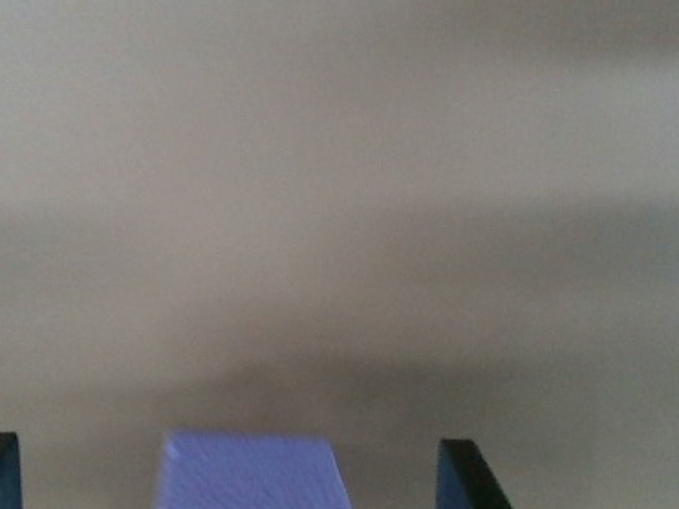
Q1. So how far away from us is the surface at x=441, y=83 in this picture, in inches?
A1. approximately 9.8 inches

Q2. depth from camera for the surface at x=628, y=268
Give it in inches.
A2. approximately 10.9 inches

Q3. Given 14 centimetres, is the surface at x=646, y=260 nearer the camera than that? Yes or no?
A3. no

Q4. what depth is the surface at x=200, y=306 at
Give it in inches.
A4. approximately 10.0 inches

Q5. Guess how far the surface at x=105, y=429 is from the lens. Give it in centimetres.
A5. approximately 26.0 centimetres

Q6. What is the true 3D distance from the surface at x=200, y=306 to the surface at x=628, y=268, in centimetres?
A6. approximately 16.0 centimetres

